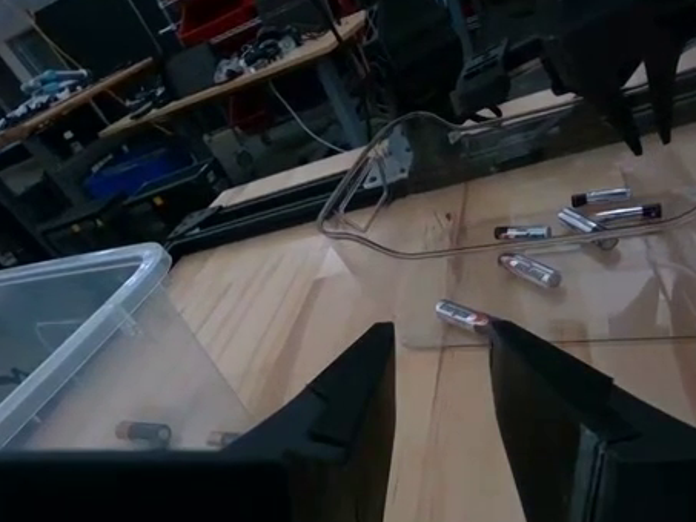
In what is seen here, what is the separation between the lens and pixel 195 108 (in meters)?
2.734

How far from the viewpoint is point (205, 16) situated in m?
3.188

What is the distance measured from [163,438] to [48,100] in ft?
11.413

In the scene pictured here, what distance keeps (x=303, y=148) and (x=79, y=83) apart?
159.3 cm

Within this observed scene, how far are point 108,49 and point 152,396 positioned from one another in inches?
166.75

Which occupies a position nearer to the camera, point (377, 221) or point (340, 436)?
point (340, 436)

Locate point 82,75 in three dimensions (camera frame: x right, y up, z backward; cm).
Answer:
(-181.5, 127.2, -355.7)

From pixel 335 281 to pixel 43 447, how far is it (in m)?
0.265

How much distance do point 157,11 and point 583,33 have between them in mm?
3826

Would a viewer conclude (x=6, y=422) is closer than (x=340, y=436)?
No

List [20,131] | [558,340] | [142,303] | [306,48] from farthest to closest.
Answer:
[20,131]
[306,48]
[558,340]
[142,303]

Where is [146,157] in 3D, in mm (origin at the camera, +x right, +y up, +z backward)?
(-1173, 609, -3020)

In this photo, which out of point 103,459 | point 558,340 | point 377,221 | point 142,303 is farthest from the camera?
point 377,221

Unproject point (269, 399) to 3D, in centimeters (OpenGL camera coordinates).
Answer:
(-5.6, -10.2, -36.9)

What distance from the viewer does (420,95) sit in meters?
0.455

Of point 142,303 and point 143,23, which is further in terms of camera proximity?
point 143,23

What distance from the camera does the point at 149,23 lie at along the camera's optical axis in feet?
11.533

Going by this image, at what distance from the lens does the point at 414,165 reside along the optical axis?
0.511 m

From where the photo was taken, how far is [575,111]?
436 mm

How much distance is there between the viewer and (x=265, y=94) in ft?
9.393

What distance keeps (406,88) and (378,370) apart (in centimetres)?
40.6

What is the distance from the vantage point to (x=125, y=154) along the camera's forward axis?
3.272m

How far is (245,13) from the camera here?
9.660ft
